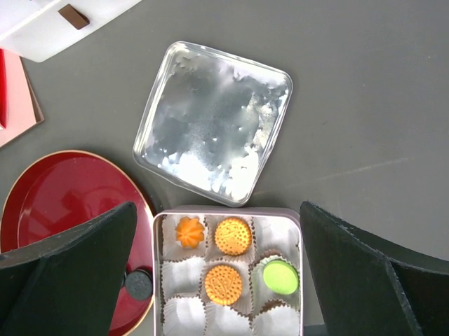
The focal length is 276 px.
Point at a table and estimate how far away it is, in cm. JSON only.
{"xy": [365, 106], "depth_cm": 32.6}
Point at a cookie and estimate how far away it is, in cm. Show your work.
Position in the image: (224, 282)
Edge pixels: (223, 265), (223, 305)
Apparent span = 305 - 265 = 40 px
True span ≈ 4.8 cm
Distance = focal length × true span / apparent span = 276 × 4.8 / 40 = 33.1 cm
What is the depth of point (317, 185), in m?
0.343
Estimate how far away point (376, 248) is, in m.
0.085
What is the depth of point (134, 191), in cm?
40.7
